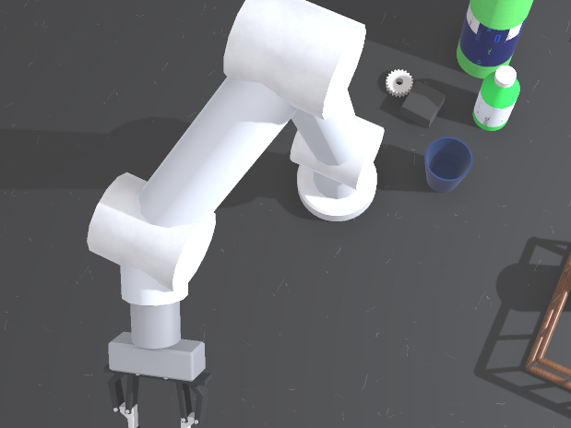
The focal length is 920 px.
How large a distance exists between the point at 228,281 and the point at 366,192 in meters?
0.251

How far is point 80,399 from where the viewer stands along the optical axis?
4.442 ft

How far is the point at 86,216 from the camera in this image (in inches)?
56.90

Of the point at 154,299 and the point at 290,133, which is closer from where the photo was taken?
the point at 154,299

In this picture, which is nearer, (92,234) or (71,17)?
(92,234)

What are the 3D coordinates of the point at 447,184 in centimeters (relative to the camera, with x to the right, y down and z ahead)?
(24.2, -4.5, 136.8)

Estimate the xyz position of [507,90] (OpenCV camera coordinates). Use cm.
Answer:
(32.7, -18.1, 135.0)

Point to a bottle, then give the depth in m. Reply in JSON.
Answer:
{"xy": [496, 99], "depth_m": 1.362}

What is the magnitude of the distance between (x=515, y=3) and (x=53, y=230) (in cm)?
77.0

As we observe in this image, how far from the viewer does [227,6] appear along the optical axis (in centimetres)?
155.3

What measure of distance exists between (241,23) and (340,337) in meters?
0.659

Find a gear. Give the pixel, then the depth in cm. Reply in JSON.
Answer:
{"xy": [401, 78], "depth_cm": 148.1}

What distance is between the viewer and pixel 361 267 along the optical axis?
55.01 inches

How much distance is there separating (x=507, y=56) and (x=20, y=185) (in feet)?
2.608

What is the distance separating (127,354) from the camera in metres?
1.004

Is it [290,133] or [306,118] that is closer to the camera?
[306,118]

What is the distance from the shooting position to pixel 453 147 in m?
1.390

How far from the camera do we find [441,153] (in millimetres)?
1411

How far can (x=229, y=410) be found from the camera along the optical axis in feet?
4.391

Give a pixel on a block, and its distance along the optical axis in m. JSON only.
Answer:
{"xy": [422, 104], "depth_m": 1.445}
